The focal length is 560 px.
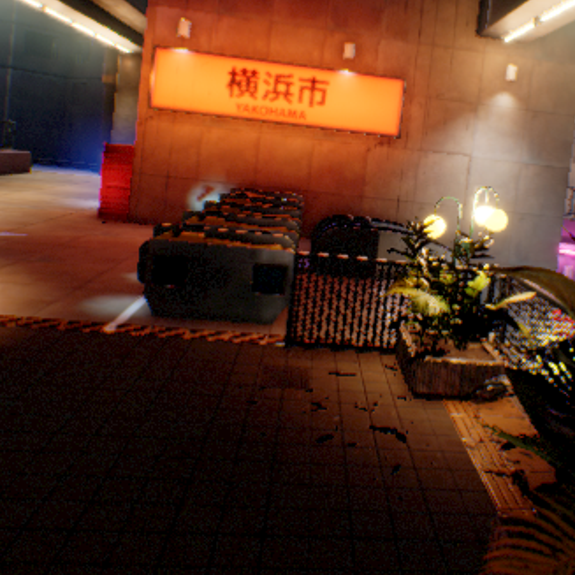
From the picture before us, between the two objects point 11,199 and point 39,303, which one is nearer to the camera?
point 39,303

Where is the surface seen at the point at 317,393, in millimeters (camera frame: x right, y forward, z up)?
(355, 6228, -1053)

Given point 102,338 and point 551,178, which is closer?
point 102,338

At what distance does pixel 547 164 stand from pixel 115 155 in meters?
12.1

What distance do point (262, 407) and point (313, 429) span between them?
630 mm

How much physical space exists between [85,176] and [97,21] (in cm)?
869

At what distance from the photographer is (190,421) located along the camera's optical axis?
5.54 m

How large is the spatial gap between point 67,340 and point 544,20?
36.9ft

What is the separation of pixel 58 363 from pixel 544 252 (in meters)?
13.5

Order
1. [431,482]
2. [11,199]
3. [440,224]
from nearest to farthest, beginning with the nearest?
1. [431,482]
2. [440,224]
3. [11,199]

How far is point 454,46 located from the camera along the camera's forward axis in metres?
14.4

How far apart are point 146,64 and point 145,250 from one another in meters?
8.69

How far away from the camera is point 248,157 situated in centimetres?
1547

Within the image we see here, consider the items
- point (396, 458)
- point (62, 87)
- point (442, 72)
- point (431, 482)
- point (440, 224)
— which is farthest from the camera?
point (62, 87)

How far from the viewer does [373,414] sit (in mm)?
5822

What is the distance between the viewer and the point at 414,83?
579 inches

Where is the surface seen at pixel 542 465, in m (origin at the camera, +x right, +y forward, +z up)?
(2.25, 5.00, -1.53)

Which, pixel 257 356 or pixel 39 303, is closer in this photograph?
pixel 257 356

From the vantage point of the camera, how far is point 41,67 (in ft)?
131

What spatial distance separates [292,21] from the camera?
14503 mm

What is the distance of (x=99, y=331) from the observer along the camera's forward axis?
7638 millimetres

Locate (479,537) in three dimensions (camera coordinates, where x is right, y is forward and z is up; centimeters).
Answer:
(135, 412, -169)

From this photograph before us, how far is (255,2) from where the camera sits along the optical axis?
14.4 m
